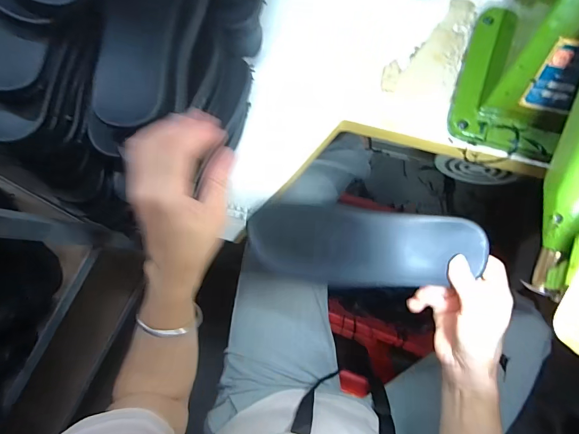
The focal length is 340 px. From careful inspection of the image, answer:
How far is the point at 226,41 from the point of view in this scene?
0.459 m

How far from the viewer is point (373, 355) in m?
0.994

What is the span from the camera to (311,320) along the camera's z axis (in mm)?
547

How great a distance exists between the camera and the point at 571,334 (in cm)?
17.1

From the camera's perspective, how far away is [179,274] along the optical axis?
0.291 meters

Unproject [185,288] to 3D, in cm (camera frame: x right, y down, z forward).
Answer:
(-9.2, 6.3, 30.3)

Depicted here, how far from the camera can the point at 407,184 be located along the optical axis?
4.000 feet

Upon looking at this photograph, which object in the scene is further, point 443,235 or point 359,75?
point 359,75

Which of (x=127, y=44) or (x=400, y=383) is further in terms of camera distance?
(x=400, y=383)

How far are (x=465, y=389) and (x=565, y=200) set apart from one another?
196 millimetres

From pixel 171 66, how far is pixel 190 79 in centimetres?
3.3

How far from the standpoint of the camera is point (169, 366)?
1.191ft

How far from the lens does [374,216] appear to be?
0.363 metres

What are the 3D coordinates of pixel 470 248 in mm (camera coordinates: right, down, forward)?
(183, 33, 345)

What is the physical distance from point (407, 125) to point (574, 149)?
22.6 centimetres

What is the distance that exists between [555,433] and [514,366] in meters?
0.616

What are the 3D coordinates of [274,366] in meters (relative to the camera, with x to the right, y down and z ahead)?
(-0.024, 0.232, 0.524)

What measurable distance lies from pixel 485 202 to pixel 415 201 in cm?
22.7

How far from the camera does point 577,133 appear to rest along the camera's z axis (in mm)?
278

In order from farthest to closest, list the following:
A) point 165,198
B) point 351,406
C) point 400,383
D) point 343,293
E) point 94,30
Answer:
1. point 343,293
2. point 400,383
3. point 351,406
4. point 94,30
5. point 165,198

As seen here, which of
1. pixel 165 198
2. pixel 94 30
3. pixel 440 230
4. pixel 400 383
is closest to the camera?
pixel 165 198

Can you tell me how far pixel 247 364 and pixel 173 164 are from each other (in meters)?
0.385

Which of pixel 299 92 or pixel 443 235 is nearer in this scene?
pixel 443 235
